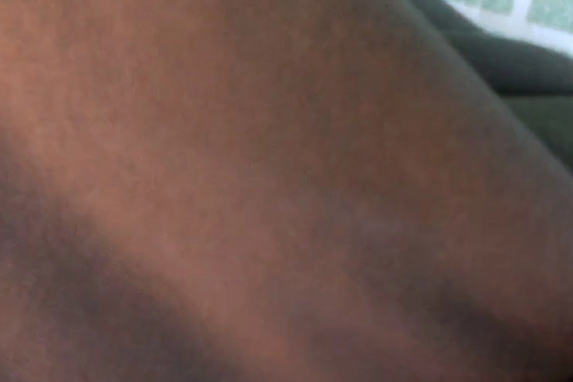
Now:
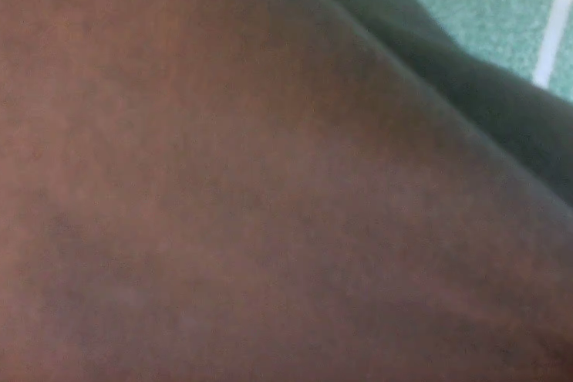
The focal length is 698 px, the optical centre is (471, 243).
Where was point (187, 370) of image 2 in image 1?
out of view
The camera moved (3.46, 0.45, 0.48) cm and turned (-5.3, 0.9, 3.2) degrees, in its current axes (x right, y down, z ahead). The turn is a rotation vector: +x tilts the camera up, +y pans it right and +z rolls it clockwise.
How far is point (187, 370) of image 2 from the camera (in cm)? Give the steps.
Same point in image 1: out of view, so can't triangulate
Depth ≈ 12.1 cm
